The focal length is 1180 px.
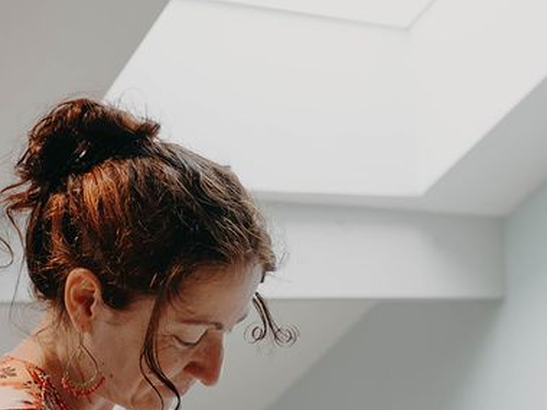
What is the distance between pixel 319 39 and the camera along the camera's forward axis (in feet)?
8.59

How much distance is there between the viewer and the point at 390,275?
2.85 m

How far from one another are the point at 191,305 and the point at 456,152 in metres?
1.67

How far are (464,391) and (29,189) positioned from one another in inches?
85.9

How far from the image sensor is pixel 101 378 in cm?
111

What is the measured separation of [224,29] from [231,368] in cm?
121

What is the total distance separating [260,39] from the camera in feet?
8.31

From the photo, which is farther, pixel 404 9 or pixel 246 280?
pixel 404 9

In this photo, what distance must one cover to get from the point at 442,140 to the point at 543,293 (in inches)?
19.3

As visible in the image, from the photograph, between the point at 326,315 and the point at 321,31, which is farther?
the point at 326,315

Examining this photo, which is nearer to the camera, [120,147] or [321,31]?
[120,147]

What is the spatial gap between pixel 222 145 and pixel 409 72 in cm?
56

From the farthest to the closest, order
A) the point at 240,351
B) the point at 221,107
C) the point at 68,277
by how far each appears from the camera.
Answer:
1. the point at 240,351
2. the point at 221,107
3. the point at 68,277

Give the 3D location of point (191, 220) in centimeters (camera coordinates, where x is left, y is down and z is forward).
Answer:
(7, 1, 106)

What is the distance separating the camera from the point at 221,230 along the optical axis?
1.08m

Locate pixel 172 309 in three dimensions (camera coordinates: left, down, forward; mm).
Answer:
(91, 95, 1070)

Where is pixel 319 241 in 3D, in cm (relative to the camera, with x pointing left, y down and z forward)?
(-11, 9, 273)

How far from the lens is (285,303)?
3134mm

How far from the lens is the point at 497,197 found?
2.90 m

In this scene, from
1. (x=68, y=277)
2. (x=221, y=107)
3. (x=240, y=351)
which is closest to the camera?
(x=68, y=277)

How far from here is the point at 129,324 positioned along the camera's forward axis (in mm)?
1081

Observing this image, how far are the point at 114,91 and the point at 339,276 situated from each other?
75cm

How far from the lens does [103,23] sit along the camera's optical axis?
6.09ft
